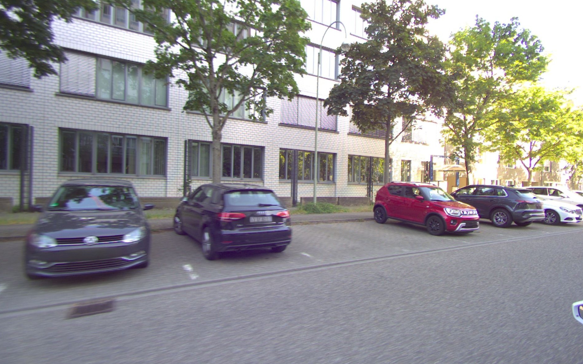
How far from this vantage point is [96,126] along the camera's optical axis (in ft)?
47.4

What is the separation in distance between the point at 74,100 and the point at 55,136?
175 centimetres

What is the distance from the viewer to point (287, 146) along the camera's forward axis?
19661mm

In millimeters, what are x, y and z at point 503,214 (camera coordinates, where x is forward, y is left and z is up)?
(11684, -8141, -1213)

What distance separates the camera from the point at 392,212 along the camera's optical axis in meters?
11.1

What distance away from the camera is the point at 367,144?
23.1m

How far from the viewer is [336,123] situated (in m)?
21.7

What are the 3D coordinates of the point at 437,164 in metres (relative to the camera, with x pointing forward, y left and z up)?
(24.90, -11.96, 1.38)

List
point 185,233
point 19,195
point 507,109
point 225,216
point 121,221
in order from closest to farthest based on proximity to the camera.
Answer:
point 121,221, point 225,216, point 185,233, point 19,195, point 507,109

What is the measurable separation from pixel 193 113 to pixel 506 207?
598 inches

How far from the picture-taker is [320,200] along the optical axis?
14.3 meters

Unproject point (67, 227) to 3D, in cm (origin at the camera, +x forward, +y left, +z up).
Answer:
(441, 324, -64)

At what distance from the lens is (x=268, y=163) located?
19.0 m

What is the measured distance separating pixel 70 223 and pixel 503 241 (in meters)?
10.1

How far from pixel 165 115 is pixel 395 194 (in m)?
12.0

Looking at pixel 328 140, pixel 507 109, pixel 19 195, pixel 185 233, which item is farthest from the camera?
pixel 328 140

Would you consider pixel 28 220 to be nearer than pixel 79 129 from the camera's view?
Yes

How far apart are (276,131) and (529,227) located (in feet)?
44.1

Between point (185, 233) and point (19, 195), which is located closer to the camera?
point (185, 233)

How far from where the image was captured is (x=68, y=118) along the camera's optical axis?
13.9m

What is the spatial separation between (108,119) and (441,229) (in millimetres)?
15081

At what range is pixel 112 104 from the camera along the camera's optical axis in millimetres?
14752
